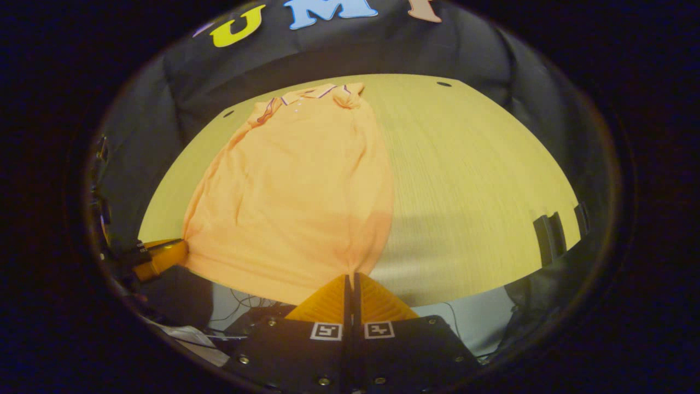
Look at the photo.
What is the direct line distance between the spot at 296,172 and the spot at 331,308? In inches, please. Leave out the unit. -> 7.8
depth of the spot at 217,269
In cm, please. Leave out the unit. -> 15.9
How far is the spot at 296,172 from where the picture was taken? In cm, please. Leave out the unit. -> 23.3
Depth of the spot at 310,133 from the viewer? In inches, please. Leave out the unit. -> 11.3
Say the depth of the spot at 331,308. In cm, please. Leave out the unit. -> 8.8
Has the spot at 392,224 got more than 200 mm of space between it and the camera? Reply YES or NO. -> NO
